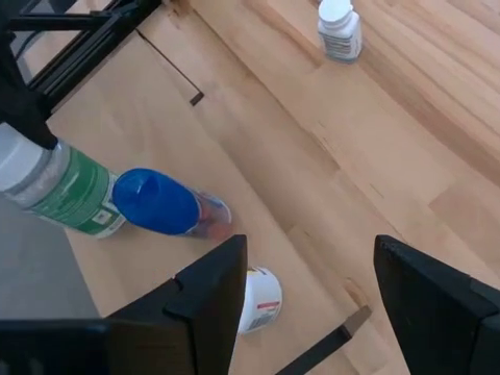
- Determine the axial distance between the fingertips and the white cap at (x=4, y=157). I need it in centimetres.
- About 12.8 cm along the axis.
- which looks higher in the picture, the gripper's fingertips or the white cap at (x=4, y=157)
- The white cap at (x=4, y=157) is higher in the picture.
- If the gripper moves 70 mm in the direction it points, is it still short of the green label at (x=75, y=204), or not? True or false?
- True
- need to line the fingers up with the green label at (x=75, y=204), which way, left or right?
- I'm going with left.
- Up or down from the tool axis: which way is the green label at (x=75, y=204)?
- Move down.
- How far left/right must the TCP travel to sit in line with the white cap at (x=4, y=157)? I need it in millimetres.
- Probably 203 mm to the left.
